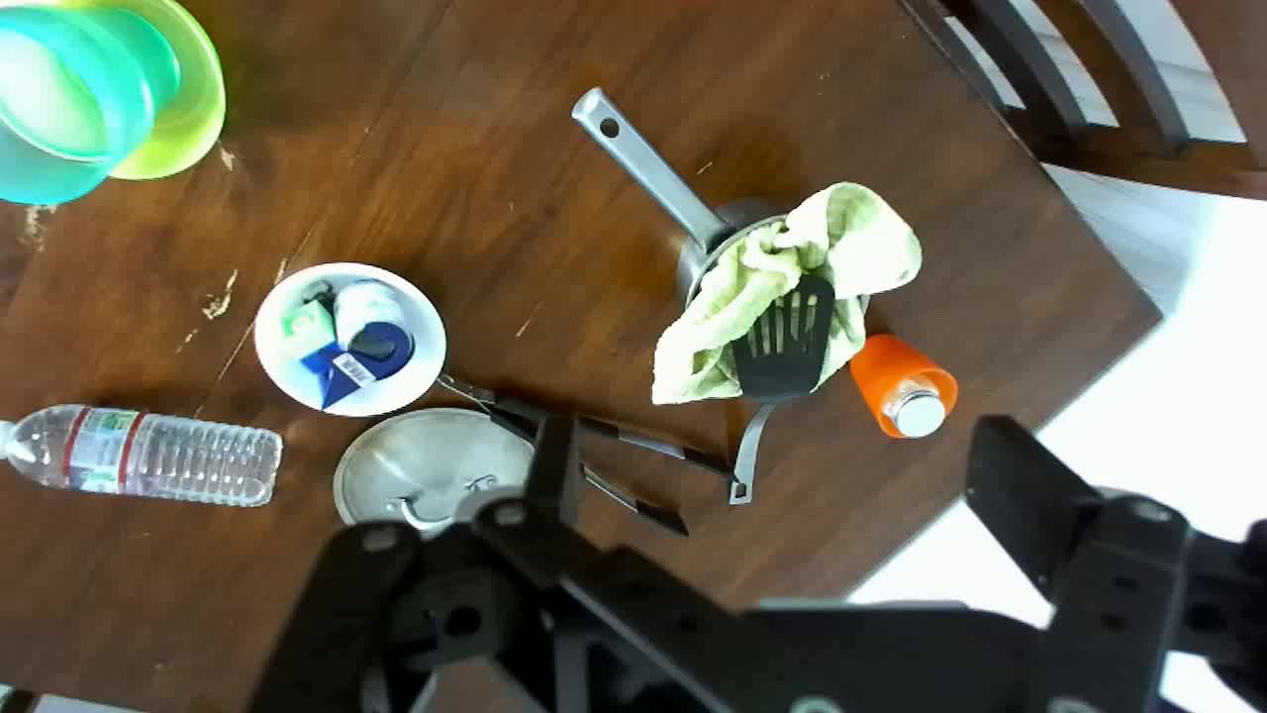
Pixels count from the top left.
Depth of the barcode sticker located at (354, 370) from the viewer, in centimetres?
54.1 cm
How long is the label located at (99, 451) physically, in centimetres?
6.1 cm
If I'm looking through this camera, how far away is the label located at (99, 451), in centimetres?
53.5 cm
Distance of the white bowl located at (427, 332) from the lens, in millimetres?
578 mm
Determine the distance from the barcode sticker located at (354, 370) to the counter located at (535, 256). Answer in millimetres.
166 mm
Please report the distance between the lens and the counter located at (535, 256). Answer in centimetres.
59.5 cm
